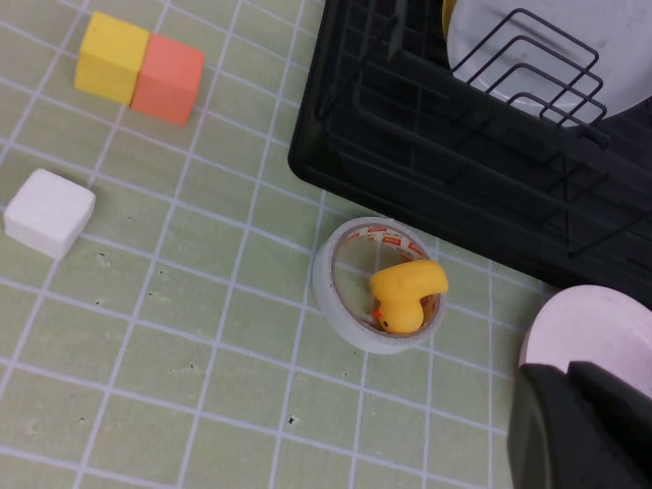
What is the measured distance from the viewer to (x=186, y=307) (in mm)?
364

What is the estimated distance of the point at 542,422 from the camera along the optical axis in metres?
0.090

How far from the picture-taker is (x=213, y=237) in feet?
1.288

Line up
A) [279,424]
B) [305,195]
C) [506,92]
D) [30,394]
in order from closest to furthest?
[30,394] < [279,424] < [305,195] < [506,92]

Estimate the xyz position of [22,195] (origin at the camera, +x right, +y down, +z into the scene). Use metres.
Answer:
(-0.158, -0.030, 0.326)

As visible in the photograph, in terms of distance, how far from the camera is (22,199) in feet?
1.067

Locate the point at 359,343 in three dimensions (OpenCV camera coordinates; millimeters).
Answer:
(24, 59, 397)

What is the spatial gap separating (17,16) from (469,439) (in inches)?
16.07

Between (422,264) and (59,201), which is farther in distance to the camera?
(422,264)

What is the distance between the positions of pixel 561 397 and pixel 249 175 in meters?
0.352

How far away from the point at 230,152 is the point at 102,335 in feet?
0.520

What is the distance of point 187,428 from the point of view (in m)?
0.334

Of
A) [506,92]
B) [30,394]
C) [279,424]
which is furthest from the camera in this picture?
[506,92]

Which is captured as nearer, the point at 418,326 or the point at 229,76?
the point at 418,326

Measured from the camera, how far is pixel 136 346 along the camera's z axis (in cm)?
34.2

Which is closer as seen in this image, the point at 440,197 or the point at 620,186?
the point at 440,197

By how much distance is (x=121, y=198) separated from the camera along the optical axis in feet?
1.243

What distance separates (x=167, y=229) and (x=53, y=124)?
9.5 cm

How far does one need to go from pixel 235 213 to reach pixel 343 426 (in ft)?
0.503

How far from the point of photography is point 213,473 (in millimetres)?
329

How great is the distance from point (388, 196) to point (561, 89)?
0.588 feet

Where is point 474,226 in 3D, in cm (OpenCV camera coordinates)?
(11.4, -2.0, 46.3)

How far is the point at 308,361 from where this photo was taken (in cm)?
38.1
